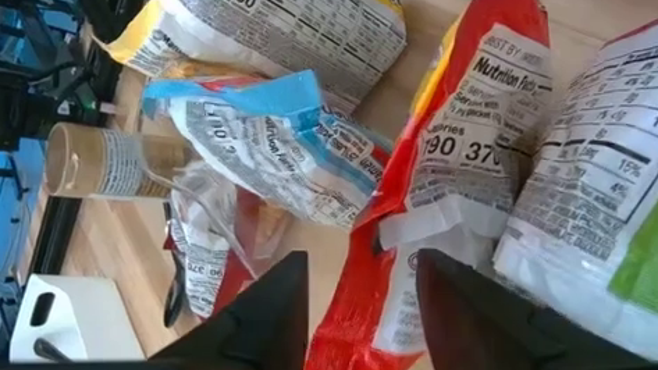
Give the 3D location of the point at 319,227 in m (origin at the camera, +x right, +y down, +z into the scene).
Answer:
(-0.007, 0.029, 0.303)

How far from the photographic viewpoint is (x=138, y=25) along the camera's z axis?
0.21 meters

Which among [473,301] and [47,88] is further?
[47,88]

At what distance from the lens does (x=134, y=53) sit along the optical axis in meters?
0.22

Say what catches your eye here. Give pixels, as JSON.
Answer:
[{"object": "red-orange packet", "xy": [465, 188]}]

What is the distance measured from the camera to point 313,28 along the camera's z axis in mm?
227

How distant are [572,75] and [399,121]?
94 mm

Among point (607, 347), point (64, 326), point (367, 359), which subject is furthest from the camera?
point (64, 326)

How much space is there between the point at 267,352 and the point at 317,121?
0.339ft

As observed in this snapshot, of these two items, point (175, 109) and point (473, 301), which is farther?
point (175, 109)

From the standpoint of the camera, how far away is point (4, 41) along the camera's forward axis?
1.55 meters

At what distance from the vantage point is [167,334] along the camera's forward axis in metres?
0.43

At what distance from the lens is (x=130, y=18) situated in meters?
0.53

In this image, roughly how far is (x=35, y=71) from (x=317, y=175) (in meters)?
0.56

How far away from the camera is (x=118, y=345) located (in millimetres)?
453

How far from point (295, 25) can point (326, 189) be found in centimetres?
9.3

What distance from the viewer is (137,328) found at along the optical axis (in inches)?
18.84

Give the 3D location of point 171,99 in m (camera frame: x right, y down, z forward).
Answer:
(-0.063, -0.034, 0.182)
